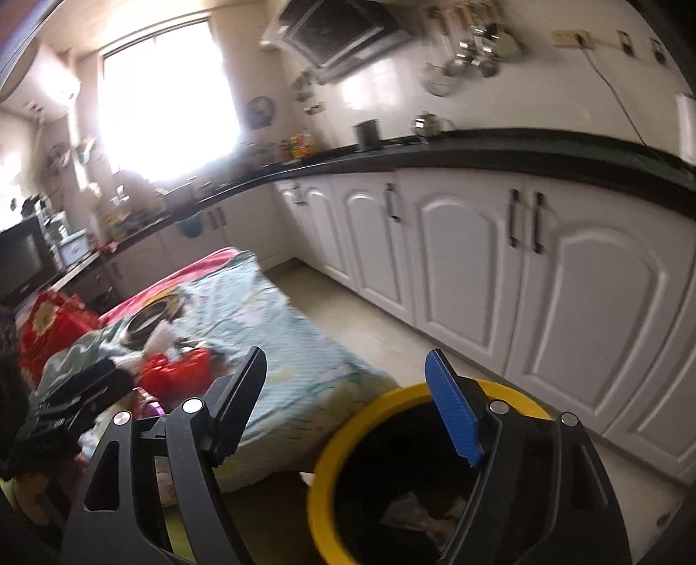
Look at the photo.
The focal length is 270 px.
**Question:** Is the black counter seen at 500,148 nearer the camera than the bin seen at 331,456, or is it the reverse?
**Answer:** The bin.

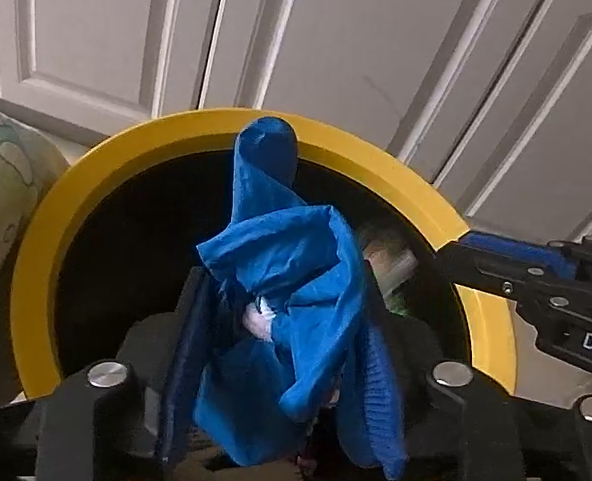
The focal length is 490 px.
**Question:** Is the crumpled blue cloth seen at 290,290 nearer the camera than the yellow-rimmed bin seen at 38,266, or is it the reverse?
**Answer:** The crumpled blue cloth.

